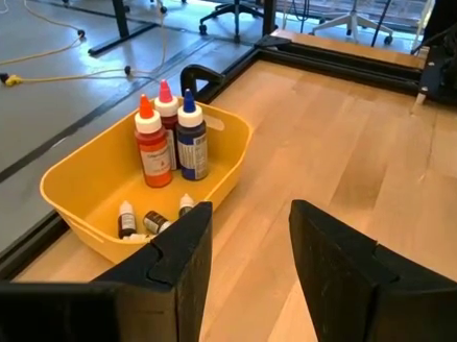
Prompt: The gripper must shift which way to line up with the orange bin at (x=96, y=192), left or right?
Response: left

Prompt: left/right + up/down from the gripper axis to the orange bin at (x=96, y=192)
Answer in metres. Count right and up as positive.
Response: [-0.158, -0.115]

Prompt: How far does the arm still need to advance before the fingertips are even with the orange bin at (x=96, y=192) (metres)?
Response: 0.253

